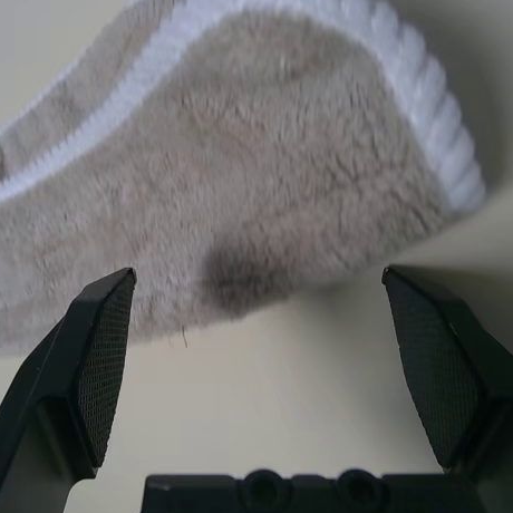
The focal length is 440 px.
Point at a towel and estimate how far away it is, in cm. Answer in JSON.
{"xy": [264, 142], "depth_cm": 14.4}
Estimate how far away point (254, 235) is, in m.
0.15
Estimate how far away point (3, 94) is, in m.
0.24
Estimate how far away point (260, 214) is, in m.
0.15
